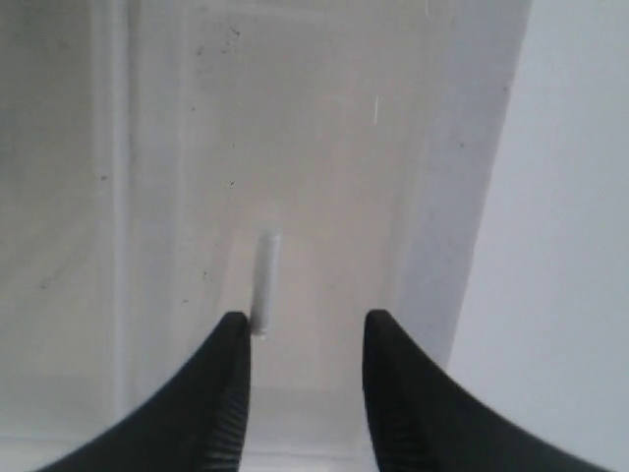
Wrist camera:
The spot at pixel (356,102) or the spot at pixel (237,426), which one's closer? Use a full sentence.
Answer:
From the camera's viewpoint, the closer of the spot at pixel (237,426) and the spot at pixel (356,102) is the spot at pixel (237,426).
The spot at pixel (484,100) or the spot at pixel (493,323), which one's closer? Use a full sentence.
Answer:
From the camera's viewpoint, the closer of the spot at pixel (493,323) and the spot at pixel (484,100) is the spot at pixel (484,100).
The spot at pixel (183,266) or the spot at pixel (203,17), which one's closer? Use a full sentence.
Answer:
From the camera's viewpoint, the closer of the spot at pixel (203,17) and the spot at pixel (183,266) is the spot at pixel (203,17).
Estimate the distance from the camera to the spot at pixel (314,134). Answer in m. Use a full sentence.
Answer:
The distance between the lens and the spot at pixel (314,134) is 0.128 m.
